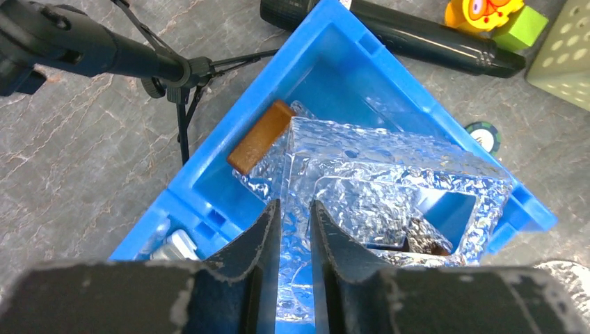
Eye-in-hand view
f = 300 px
(1) Looking at this photo, what's the depth of the spot at pixel (130, 271) in centimetres? No need to be exact.
Solution: 3 cm
(2) Can you tell me whether the spot at pixel (97, 48) or the spot at pixel (356, 187) is closer to the camera?
Solution: the spot at pixel (97, 48)
(3) Is the spot at pixel (138, 108) located more distant from the camera compared to the spot at pixel (309, 225)?
Solution: yes
(4) The spot at pixel (89, 205) to the spot at pixel (309, 225), how far in centimetres? No need to be exact.
Solution: 28 cm
(5) Give me the depth of the spot at pixel (89, 205). [centimetres] No need to be exact.
Solution: 30 cm
(6) What distance is the spot at pixel (270, 18) from the camera at in centimetres? No need to be exact.
Solution: 25 cm
(7) What is the direct line distance between the spot at pixel (356, 187) and the spot at pixel (270, 18) in centimetres? No need to be exact.
Solution: 17 cm
(8) Quick check: how far is the spot at pixel (97, 48) from the spot at pixel (130, 271) in centimetres? No need to be exact.
Solution: 12 cm
